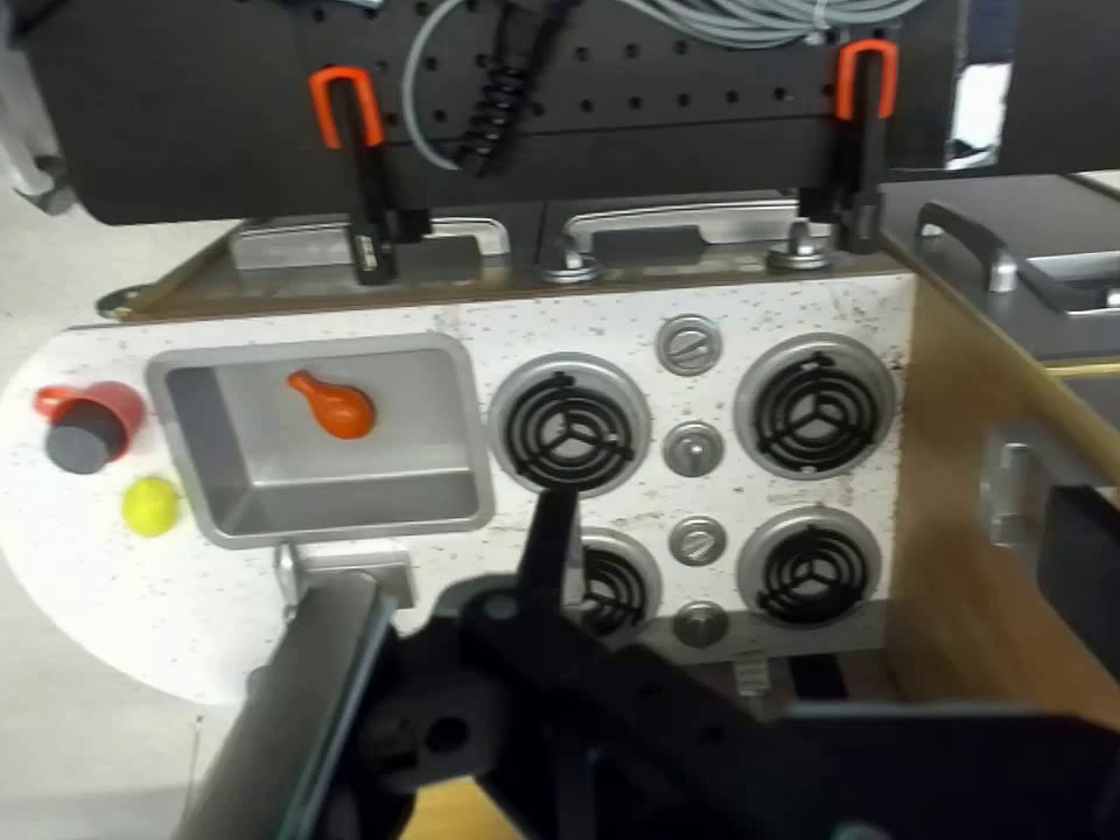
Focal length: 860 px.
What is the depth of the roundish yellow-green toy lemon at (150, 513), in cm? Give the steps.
True span ≈ 4.8 cm
Edge pixels: (150, 477), (150, 537)
Apparent span = 537 - 477 = 60 px
Depth = focal length · true span / apparent span = 860 · 4.8 / 60 = 68.8 cm
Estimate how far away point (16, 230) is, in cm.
116.1
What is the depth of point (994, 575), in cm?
58.4
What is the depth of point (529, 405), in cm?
68.7
